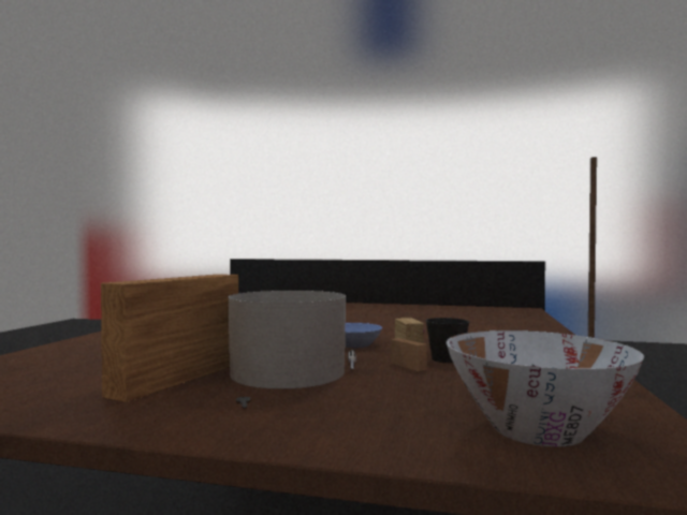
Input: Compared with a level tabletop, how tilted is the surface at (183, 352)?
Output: Approx. 90 degrees
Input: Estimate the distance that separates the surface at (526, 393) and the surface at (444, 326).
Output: Approx. 40 cm
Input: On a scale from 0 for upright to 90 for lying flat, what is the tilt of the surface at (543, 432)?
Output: Approx. 35 degrees
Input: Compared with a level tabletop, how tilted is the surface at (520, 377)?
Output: Approx. 70 degrees
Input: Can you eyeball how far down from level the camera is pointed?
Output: Approx. 1 degree
